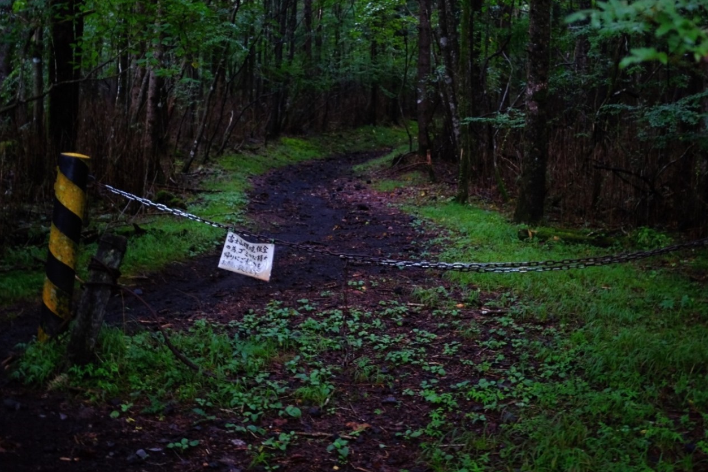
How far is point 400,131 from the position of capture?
28.5 metres

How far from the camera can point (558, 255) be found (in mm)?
8188

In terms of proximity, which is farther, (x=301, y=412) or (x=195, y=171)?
(x=195, y=171)

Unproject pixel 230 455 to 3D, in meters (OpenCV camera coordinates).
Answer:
(-0.72, 1.27, 3.86)

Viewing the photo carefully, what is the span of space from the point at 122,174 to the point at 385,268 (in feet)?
14.3

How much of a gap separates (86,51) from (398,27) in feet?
53.4

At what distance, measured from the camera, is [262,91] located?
72.0 feet

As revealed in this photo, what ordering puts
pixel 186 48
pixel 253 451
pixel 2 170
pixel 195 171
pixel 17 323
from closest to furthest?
pixel 253 451
pixel 17 323
pixel 2 170
pixel 186 48
pixel 195 171

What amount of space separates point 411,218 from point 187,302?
5827 mm

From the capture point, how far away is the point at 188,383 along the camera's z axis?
450 cm

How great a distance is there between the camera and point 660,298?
648cm

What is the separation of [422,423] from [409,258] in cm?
428

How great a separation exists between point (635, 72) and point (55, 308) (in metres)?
11.0

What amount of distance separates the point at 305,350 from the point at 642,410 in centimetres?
243

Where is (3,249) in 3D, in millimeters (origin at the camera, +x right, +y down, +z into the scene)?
(-3507, 130, 6536)

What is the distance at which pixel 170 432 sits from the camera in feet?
13.1

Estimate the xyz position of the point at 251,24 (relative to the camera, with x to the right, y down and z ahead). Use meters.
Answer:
(-2.42, -4.96, 15.43)

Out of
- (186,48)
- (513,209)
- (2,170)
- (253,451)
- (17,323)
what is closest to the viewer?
(253,451)

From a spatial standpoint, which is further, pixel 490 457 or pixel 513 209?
pixel 513 209

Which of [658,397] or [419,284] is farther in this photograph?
[419,284]

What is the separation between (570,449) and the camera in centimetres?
392

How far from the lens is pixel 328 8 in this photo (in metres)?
27.2

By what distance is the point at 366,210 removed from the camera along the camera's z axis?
1227 cm
